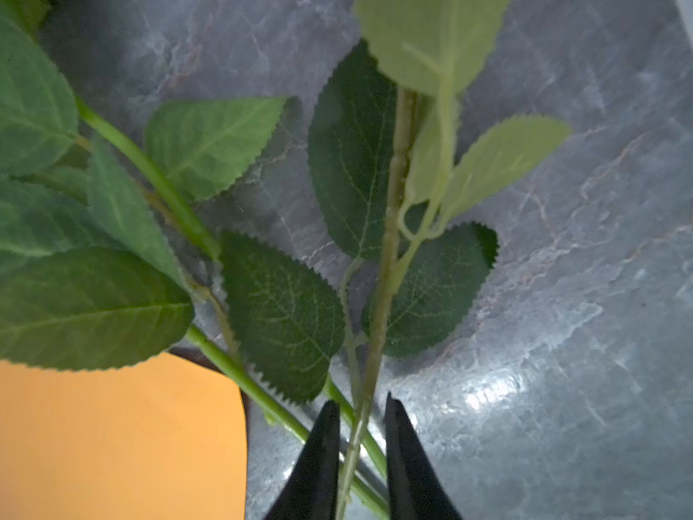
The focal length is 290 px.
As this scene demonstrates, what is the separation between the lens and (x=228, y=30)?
0.308 ft

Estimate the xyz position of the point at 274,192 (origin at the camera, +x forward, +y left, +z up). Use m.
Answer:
(0.102, 0.025, 0.022)

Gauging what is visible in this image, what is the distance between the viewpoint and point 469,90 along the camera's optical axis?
8.4cm

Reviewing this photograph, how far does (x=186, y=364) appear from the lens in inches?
4.81

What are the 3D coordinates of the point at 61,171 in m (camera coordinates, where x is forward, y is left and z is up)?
(0.091, 0.086, 0.025)

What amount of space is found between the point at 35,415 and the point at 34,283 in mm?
117

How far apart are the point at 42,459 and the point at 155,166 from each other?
153mm

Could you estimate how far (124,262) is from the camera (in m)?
0.084

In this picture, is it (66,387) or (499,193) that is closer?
(499,193)

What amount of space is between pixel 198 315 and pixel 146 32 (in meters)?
0.093

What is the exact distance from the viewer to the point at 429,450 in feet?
0.365

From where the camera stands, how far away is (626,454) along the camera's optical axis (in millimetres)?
98

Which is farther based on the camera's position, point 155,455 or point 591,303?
point 155,455

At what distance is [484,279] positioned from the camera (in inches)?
3.62

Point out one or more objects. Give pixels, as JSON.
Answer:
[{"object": "pale stem", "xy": [384, 278]}]

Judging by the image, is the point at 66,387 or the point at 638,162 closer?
the point at 638,162

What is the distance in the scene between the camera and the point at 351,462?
0.113 m
